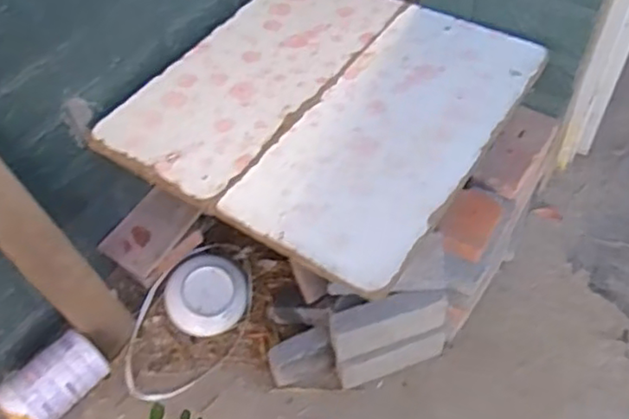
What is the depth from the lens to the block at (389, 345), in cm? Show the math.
Edges: (330, 345), (449, 305)
Physical span across the line of sight ≈ 26.0 cm
Span in pixels = √((449 - 330)² + (345 - 305)²) = 126 px
Focal length ≈ 630 px
Depth = focal length · physical span / span in pixels = 630 · 26.0 / 126 = 130.0 cm
